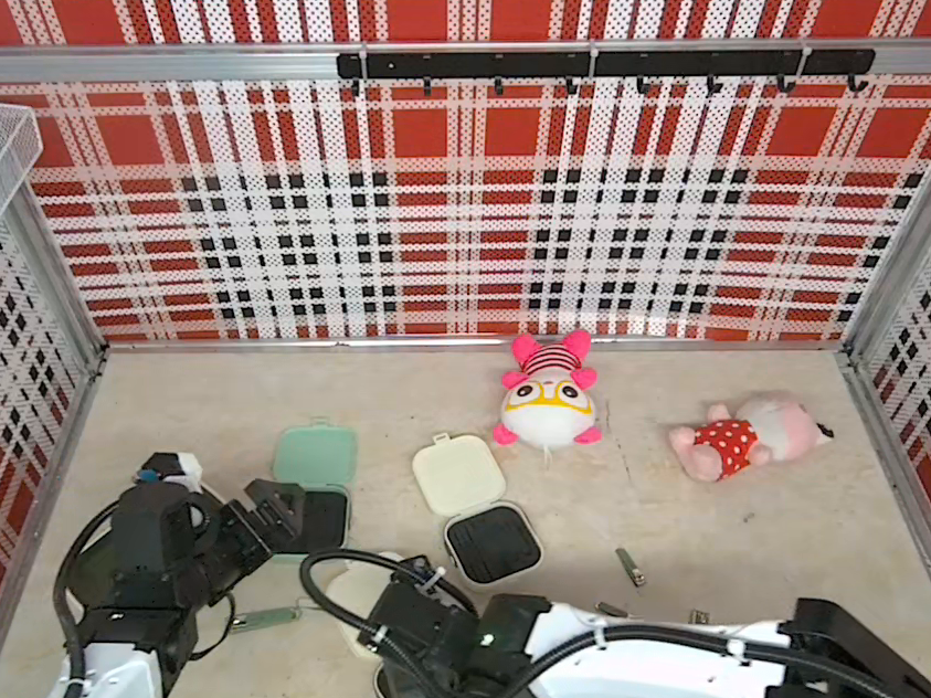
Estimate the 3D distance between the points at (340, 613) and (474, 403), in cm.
56.3
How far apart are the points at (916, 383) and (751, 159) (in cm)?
40.5
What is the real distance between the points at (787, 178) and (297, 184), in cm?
64.7
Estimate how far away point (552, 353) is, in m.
1.135
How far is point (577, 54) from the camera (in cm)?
89.6
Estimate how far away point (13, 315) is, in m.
1.076
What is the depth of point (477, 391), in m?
1.175
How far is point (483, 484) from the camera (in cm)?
105.7
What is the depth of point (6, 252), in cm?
105.7
